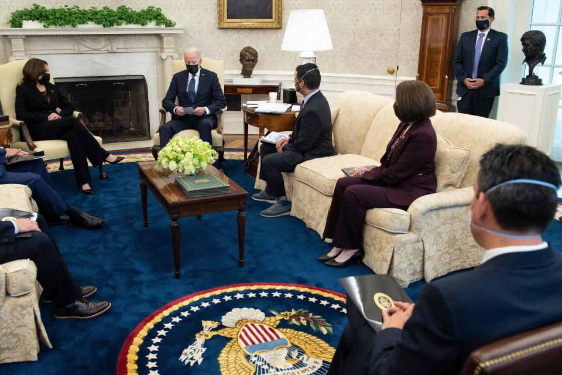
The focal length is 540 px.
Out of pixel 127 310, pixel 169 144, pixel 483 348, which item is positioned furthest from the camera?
pixel 169 144

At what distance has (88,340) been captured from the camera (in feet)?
8.95

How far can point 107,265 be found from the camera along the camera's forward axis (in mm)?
3582

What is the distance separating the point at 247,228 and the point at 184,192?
3.07 ft

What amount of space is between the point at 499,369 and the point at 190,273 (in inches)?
98.7

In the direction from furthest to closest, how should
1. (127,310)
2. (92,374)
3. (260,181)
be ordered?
1. (260,181)
2. (127,310)
3. (92,374)

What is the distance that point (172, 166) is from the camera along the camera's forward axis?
11.9 ft

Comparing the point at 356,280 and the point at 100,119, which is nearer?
the point at 356,280

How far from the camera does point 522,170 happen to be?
1.36 m

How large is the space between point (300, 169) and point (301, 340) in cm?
183

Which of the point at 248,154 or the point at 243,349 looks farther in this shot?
the point at 248,154

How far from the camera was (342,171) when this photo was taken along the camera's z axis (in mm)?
3990

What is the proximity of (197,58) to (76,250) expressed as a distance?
264cm

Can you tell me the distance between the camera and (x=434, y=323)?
1315 mm

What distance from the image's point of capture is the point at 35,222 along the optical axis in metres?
2.75

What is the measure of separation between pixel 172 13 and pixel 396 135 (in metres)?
4.75

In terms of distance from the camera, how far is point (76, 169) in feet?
16.3

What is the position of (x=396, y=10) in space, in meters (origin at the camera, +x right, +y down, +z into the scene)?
(1.44, -2.20, 6.68)

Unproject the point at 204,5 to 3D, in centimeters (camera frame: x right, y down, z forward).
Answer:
(-104, -246, 724)

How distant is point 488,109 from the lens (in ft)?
19.0

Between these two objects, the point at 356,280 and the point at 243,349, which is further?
the point at 243,349

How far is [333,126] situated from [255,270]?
183 centimetres

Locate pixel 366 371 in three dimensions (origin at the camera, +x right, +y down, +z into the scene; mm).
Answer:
(262, 566, 1646)
